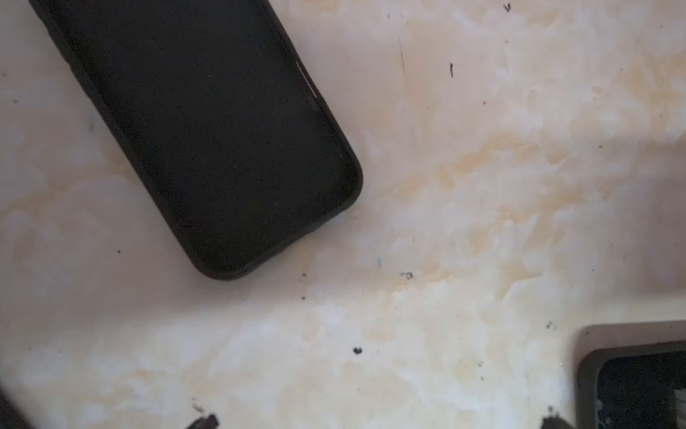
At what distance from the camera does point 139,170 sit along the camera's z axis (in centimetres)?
14.6

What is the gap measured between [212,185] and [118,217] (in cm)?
3.5

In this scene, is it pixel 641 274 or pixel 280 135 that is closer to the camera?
pixel 280 135

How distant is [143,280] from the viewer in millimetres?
150

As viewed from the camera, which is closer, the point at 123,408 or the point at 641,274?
the point at 123,408

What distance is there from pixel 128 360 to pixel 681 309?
0.270 m

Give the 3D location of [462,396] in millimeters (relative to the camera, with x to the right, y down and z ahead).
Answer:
(55, 77, 166)

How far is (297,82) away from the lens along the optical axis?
6.48 inches

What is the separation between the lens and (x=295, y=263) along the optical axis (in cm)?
15.9

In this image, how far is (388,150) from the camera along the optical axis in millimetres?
172

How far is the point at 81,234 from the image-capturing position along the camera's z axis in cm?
14.8

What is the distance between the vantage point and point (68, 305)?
0.145 meters

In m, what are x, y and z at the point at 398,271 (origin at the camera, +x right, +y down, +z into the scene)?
(0.026, 0.024, 0.167)

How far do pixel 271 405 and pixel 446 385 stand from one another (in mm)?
76

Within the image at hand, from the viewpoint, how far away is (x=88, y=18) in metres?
0.154

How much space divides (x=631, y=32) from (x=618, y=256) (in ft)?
0.397

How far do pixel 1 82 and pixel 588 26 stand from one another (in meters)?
0.267

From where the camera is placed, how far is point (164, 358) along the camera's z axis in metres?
0.148

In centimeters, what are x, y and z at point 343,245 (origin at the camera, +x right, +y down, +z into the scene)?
(0.1, 1.2, 16.4)

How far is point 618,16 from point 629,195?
97mm
